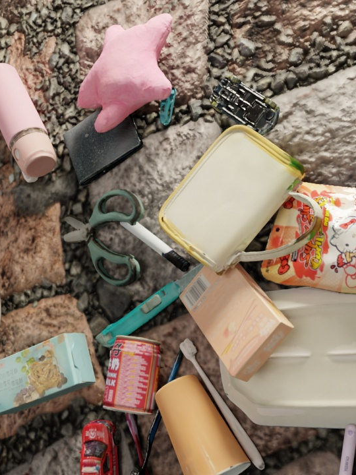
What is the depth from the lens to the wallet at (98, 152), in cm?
90.3
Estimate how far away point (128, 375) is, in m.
0.748
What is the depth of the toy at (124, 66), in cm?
86.4
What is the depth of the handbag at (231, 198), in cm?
72.0
